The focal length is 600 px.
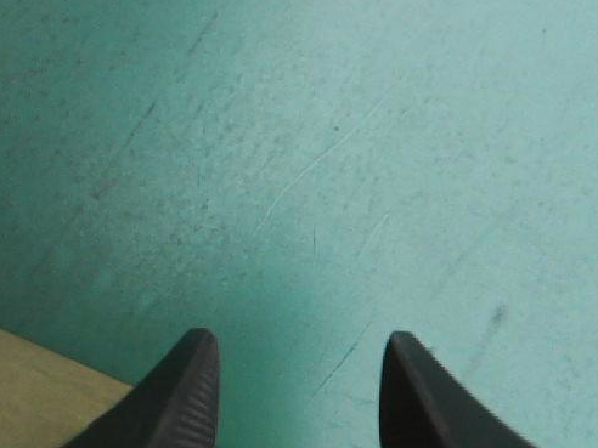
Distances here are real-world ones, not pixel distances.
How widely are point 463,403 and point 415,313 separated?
193 millimetres

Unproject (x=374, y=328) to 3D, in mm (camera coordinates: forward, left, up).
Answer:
(280, -35, -49)

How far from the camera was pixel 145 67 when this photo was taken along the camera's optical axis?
27.8 cm

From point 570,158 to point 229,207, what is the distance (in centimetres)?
16.7

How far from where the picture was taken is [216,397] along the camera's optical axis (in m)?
0.121

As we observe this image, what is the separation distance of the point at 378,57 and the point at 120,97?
12.3 centimetres

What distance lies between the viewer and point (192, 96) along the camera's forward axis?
0.914 ft

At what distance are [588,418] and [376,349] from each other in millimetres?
106

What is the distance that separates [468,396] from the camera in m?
0.095

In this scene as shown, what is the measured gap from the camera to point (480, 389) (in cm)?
28.3

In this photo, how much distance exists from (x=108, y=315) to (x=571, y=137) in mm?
234

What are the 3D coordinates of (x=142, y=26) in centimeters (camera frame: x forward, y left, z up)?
(27.9, 7.3, 9.2)

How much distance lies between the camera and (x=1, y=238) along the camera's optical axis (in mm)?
267

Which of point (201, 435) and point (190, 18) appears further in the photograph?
point (190, 18)

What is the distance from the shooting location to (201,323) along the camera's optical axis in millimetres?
273

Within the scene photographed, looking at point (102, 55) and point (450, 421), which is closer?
point (450, 421)

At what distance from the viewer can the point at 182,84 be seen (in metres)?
0.279

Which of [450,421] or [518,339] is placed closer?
[450,421]

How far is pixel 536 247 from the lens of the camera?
0.951 feet

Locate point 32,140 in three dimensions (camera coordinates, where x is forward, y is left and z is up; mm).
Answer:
(271, 120, 38)

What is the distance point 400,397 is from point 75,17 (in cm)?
24.5
